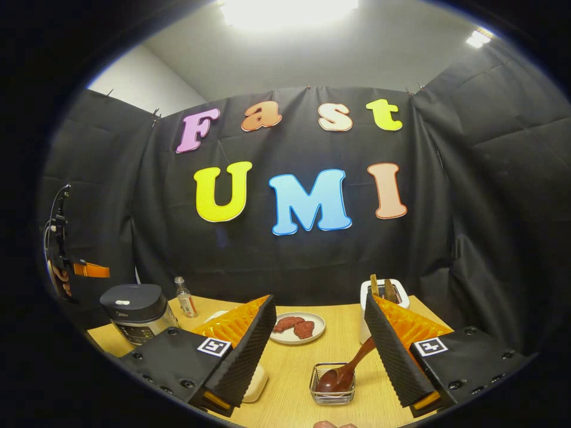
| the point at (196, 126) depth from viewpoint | 37.8 inches |
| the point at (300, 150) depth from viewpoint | 34.5 inches |
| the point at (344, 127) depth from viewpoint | 34.0 inches |
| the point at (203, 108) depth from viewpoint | 38.9 inches |
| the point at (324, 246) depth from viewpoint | 32.0 inches |
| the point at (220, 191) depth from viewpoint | 35.4 inches |
